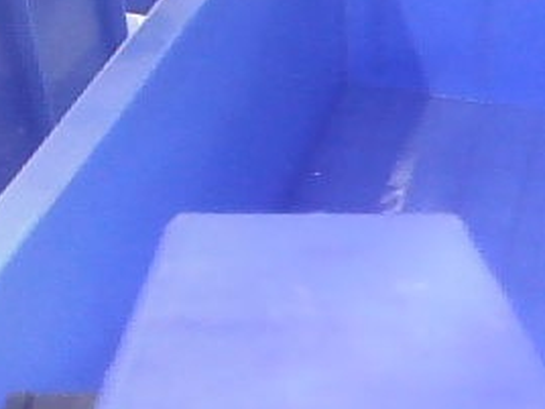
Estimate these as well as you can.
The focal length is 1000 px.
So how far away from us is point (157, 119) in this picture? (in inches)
The depth of point (157, 119) is 15 in.
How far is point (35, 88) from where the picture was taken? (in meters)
The z-distance from the camera to point (35, 88) is 0.55 m.
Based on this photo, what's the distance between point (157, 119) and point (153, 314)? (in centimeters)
The 3D distance between point (157, 119) and point (153, 314) comes to 29 cm.
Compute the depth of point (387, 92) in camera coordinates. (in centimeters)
The depth of point (387, 92) is 64 cm.
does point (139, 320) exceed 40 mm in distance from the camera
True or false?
true
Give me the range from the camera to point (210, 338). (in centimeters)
From the lens, point (210, 338) is about 9 cm away.
